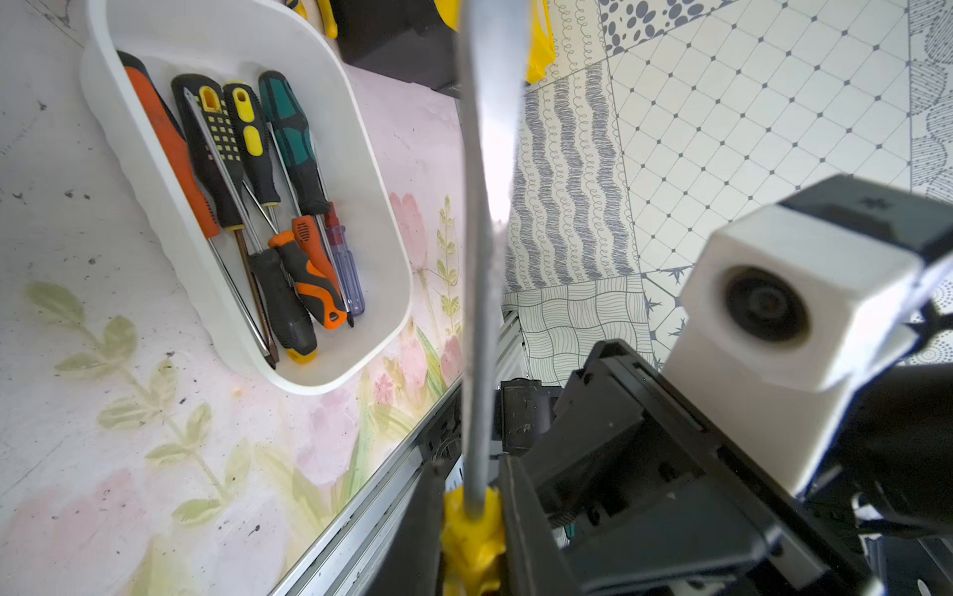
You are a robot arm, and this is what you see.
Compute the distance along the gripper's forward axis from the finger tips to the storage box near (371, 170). 0.253 m
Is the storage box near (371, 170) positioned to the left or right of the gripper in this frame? left
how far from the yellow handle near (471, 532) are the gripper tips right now 0.028 m
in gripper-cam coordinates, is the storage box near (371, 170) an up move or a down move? up
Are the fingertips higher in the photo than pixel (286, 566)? yes
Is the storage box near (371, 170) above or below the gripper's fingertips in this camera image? above
